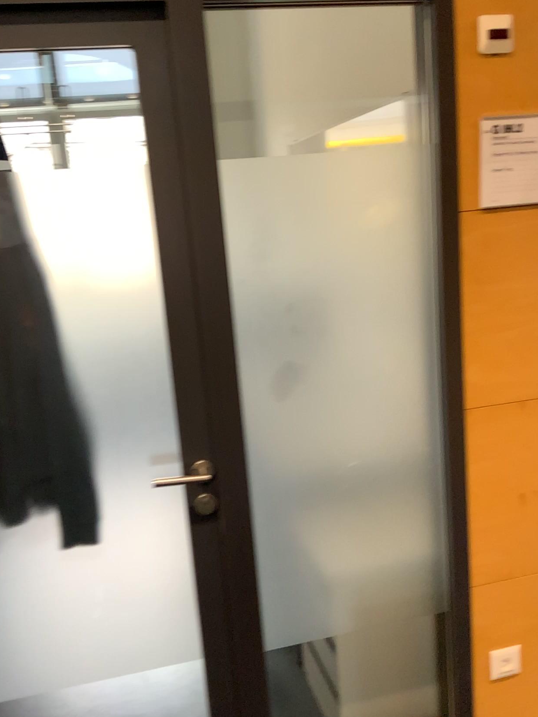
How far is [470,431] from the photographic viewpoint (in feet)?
5.95

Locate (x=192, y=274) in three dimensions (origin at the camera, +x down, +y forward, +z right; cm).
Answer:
(-19, 156, -17)

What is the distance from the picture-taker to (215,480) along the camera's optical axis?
65.1 inches

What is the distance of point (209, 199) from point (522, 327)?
0.87 meters

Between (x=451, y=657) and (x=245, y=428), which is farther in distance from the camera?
(x=451, y=657)

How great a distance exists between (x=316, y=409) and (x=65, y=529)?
2.19 feet

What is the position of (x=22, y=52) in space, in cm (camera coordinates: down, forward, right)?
(-63, 141, -51)

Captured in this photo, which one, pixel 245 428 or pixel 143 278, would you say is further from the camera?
pixel 245 428

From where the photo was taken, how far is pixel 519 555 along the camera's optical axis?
6.33 feet

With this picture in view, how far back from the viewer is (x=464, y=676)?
1954 millimetres

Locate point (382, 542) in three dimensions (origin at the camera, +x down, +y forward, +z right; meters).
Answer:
(0.49, 1.86, 0.30)

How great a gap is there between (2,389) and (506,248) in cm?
126

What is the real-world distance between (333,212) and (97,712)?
1866mm

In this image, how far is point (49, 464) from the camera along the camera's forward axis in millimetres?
1628

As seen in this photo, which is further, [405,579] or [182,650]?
[405,579]

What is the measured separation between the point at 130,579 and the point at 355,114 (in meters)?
2.47

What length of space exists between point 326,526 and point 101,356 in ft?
2.36

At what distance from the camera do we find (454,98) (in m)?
1.64

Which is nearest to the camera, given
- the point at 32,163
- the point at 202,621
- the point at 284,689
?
the point at 32,163

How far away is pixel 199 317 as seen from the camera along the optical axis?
1573mm

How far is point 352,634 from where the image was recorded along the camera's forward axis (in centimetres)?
200

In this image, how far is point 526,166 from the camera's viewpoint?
1.70m

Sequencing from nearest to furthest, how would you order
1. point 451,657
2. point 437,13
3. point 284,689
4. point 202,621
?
point 437,13
point 202,621
point 451,657
point 284,689
